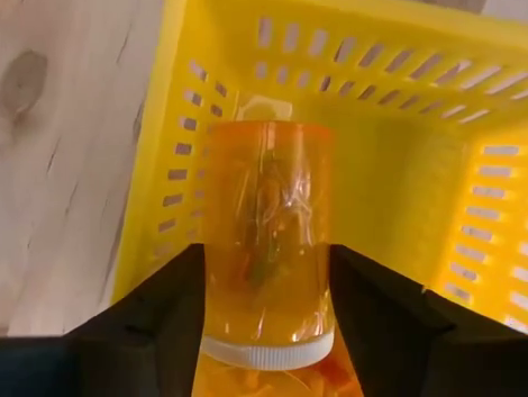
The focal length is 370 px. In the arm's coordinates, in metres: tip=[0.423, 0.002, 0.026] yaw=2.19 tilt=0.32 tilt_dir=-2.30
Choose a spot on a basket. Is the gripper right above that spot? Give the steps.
Basket: at (501, 217)
Going straight down, the gripper lands at: (273, 257)
Offset right in the picture ~ 0.077 m
Offset up in the picture ~ 0.010 m
Picture right, in the arm's axes = (cos(yaw), sin(yaw)) = (cos(2.19), sin(2.19)) = (-0.580, 0.814)
Picture up, in the arm's axes = (-sin(yaw), cos(yaw)) = (-0.814, -0.580)
Move = offset right * picture right + offset up * picture up = 0.077 * (-0.580, 0.814) + 0.010 * (-0.814, -0.580) = (-0.053, 0.057) m
New position = tip + move = (0.423, 0.002) + (-0.053, 0.057) = (0.370, 0.059) m
Distance to move = sqrt((-0.053)**2 + 0.057**2) = 0.078 m
Lined up (within 0.02 m)? 0.078 >= 0.02, so no
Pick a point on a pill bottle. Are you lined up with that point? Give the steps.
Pill bottle: at (264, 217)
Going straight down, the gripper lands at: (273, 257)
Offset right in the picture ~ -0.002 m
Offset up in the picture ~ 0.014 m
Picture right, in the arm's axes = (cos(yaw), sin(yaw)) = (cos(2.19), sin(2.19)) = (-0.580, 0.814)
Picture up, in the arm's axes = (-sin(yaw), cos(yaw)) = (-0.814, -0.580)
Move = offset right * picture right + offset up * picture up = -0.002 * (-0.580, 0.814) + 0.014 * (-0.814, -0.580) = (-0.010, -0.010) m
New position = tip + move = (0.423, 0.002) + (-0.010, -0.010) = (0.413, -0.008) m
Distance to move = sqrt((-0.010)**2 + (-0.010)**2) = 0.014 m
Lined up (within 0.02 m)? 0.014 < 0.02, so yes
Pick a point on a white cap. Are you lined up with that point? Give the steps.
White cap: at (270, 355)
Going straight down, the gripper lands at: (273, 257)
Offset right in the picture ~ -0.001 m
Offset up in the picture ~ -0.022 m
Picture right, in the arm's axes = (cos(yaw), sin(yaw)) = (cos(2.19), sin(2.19)) = (-0.580, 0.814)
Picture up, in the arm's axes = (-sin(yaw), cos(yaw)) = (-0.814, -0.580)
Move = offset right * picture right + offset up * picture up = -0.001 * (-0.580, 0.814) + (-0.022) * (-0.814, -0.580) = (0.018, 0.012) m
New position = tip + move = (0.423, 0.002) + (0.018, 0.012) = (0.441, 0.014) m
Distance to move = sqrt(0.018**2 + 0.012**2) = 0.022 m
Lined up (within 0.02 m)? 0.022 >= 0.02, so no
